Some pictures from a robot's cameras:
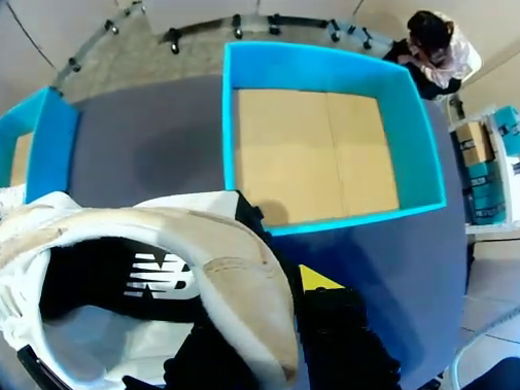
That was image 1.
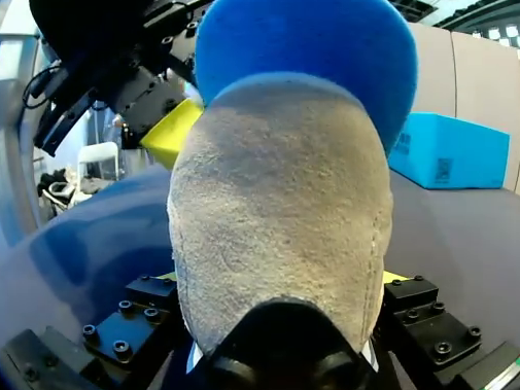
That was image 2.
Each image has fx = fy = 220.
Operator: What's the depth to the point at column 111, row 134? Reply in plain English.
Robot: About 163.2 centimetres from the camera.
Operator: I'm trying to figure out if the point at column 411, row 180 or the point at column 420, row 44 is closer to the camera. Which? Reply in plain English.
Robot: The closer one is the point at column 411, row 180.
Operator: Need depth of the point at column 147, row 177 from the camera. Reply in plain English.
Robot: The point at column 147, row 177 sits about 44.6 centimetres away.
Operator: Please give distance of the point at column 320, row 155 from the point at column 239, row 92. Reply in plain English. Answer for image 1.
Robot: Roughly 21.5 centimetres.
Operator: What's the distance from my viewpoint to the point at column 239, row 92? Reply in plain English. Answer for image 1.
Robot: It's 41.7 centimetres away.
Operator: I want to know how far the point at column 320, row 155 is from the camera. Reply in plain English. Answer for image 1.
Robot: Somewhere near 41.7 centimetres.
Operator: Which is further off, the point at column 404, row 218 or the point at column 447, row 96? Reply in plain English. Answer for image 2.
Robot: My answer is the point at column 447, row 96.
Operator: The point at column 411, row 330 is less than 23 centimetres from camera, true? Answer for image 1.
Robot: no
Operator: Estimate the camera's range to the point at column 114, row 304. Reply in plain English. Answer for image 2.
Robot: About 11.8 centimetres from the camera.
